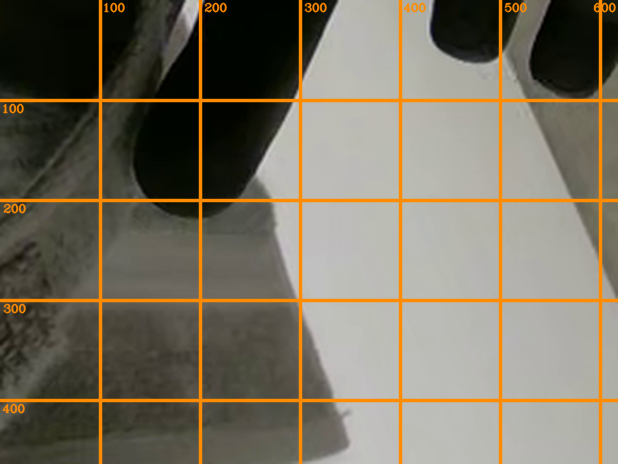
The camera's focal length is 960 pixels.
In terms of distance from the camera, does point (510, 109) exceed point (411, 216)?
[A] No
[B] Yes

[B]

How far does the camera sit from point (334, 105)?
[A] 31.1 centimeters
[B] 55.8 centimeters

[B]

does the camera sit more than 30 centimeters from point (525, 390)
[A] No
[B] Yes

[B]

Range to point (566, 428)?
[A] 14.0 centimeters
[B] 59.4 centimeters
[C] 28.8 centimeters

[B]

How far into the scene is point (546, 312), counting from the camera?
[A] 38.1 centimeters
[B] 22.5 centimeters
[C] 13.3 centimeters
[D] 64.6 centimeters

[D]

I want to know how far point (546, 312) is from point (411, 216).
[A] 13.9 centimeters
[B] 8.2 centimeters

[A]

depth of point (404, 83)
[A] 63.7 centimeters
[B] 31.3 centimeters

[A]

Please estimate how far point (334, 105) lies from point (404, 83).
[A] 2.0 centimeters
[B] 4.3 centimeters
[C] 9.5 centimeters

[C]

